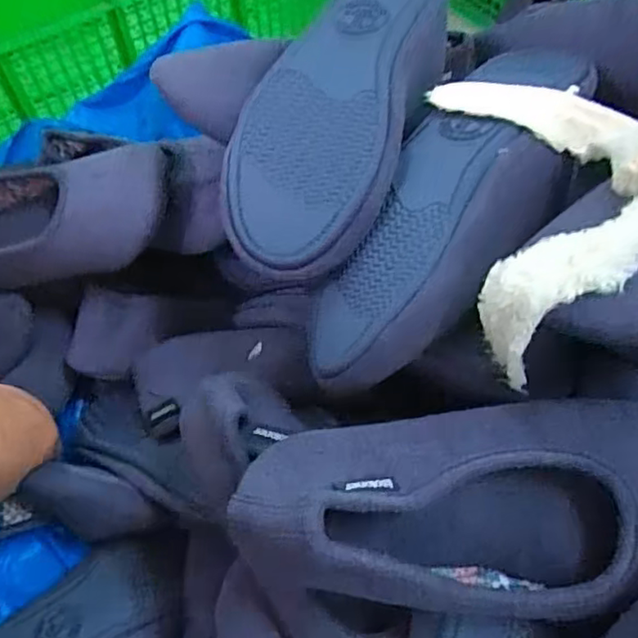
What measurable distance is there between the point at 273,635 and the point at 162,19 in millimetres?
741

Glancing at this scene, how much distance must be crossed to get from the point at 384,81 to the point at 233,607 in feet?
1.070

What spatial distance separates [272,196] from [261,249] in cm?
3.1

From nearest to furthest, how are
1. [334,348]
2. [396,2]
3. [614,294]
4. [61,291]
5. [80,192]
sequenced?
1. [614,294]
2. [334,348]
3. [396,2]
4. [80,192]
5. [61,291]

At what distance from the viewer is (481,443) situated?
0.304m

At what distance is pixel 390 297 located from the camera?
0.338 metres

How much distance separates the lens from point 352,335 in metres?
0.349

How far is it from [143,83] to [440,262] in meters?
0.592

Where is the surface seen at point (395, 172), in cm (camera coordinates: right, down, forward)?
(4.4, -8.5, 37.5)

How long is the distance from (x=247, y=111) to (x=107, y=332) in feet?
0.771

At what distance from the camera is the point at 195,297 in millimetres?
546

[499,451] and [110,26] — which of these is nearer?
[499,451]

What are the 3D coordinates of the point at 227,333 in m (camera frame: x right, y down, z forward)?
(-0.068, 0.011, 0.484)

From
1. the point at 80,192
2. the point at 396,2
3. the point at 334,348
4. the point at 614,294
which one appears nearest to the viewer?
the point at 614,294

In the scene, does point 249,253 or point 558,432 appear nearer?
point 558,432

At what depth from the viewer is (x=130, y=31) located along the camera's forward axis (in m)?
0.785

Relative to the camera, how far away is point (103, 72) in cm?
80.3

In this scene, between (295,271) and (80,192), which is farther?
(80,192)

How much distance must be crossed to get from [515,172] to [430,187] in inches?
1.85

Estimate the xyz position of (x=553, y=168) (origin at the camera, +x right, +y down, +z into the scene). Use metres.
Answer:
(0.131, -0.084, 0.362)

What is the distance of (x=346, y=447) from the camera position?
1.025 feet

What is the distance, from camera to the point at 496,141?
36.2cm

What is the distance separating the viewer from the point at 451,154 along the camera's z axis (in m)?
0.369
